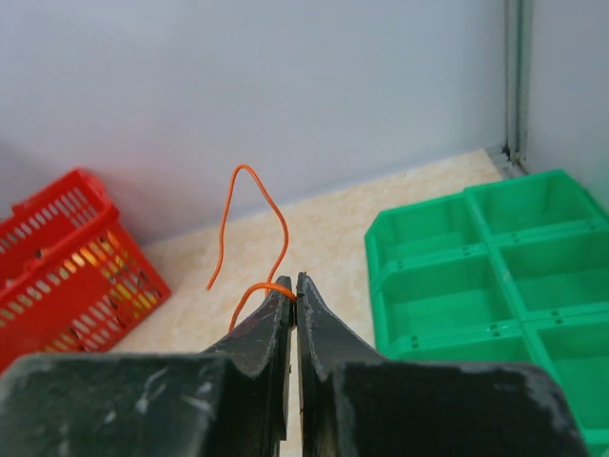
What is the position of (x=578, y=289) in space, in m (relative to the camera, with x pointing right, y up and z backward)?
(0.363, -0.077, -0.489)

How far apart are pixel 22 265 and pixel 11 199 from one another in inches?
7.52

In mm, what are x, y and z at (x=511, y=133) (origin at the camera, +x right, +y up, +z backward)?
(412, 195, -735)

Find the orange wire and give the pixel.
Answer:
[280,215]

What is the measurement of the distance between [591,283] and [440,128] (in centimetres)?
39.3

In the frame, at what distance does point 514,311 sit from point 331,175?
494mm

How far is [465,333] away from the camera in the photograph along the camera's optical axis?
42.4cm

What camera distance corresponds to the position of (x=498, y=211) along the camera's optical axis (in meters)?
0.592

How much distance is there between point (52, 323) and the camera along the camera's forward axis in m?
0.626

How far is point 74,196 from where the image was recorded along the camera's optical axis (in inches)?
32.82

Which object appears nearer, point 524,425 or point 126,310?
point 524,425

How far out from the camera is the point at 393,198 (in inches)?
29.51

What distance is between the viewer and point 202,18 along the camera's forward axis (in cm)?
61.9

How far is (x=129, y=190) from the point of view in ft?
2.833

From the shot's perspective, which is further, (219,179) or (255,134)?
(219,179)

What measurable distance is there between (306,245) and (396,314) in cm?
24.5

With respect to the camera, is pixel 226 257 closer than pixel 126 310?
No

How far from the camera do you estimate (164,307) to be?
2.509 ft
